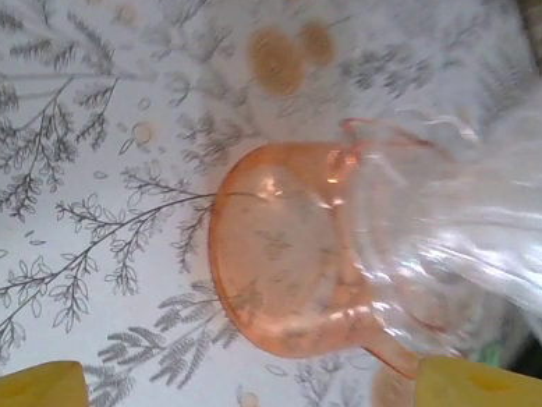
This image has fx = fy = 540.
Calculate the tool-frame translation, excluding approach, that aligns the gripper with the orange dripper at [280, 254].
right by 17 millimeters, down by 81 millimeters

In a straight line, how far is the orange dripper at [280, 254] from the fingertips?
185 millimeters

